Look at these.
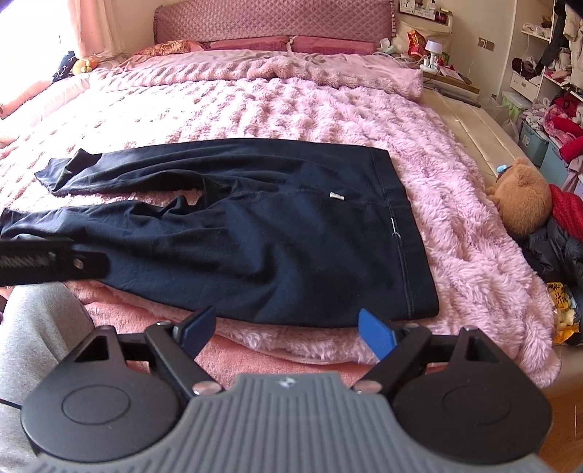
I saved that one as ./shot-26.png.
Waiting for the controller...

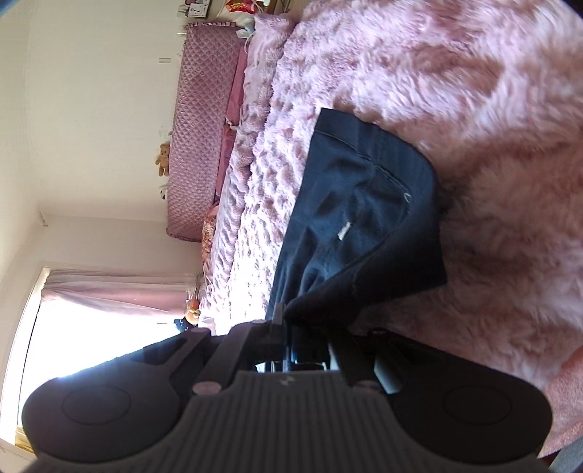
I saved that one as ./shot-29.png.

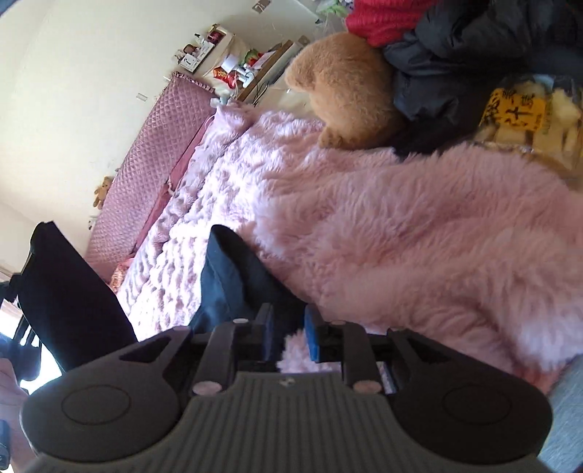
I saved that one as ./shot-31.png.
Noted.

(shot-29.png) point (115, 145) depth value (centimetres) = 211.2
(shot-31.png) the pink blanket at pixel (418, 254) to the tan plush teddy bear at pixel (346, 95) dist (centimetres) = 21.0
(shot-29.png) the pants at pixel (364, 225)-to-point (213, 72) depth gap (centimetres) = 147.2
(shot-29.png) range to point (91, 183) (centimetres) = 224.6
